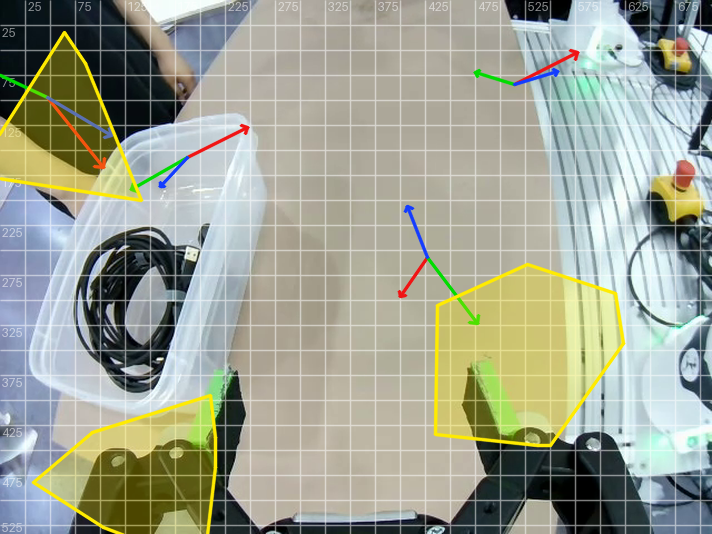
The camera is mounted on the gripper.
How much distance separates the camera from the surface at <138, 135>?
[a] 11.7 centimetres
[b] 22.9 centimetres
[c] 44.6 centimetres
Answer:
c
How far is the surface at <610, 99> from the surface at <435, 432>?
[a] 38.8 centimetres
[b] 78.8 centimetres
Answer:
b
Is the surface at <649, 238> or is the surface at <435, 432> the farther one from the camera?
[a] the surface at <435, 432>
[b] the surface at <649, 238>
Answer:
b
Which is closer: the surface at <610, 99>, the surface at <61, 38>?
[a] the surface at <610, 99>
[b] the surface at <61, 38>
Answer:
b
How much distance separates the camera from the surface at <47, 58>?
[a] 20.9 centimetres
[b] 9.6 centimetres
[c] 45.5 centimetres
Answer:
c
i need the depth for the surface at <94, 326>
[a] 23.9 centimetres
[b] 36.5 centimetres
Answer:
b
